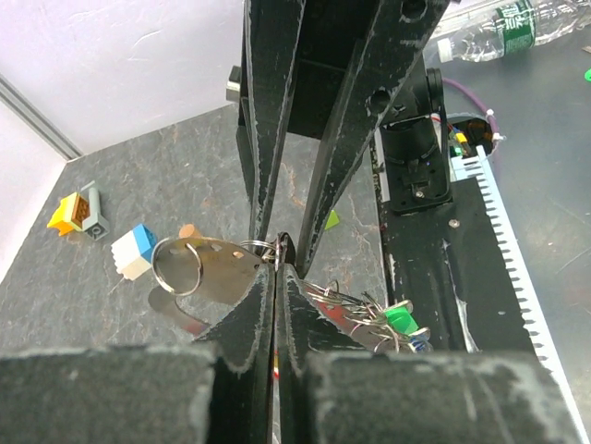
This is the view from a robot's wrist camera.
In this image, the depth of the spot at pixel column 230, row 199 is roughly 61.4 centimetres.
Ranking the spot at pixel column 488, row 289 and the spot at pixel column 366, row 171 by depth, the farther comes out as the spot at pixel column 366, row 171.
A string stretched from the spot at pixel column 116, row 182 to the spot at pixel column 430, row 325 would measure 64.3 centimetres.
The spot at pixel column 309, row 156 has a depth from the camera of 60.6 centimetres.
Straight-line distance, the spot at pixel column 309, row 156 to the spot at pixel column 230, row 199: 13.8 centimetres.
